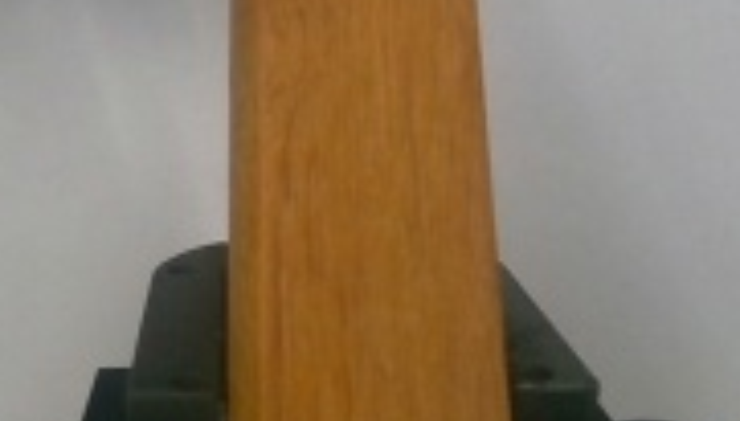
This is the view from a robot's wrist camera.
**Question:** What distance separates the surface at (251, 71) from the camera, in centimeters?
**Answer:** 8.5 centimeters, roughly.

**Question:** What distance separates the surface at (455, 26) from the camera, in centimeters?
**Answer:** 8.8 centimeters, roughly.

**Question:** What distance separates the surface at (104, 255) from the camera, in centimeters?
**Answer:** 26.9 centimeters, roughly.

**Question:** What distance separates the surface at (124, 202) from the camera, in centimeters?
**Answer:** 27.5 centimeters, roughly.

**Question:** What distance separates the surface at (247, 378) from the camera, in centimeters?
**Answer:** 7.7 centimeters, roughly.

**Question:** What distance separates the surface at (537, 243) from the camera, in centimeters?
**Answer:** 27.5 centimeters, roughly.

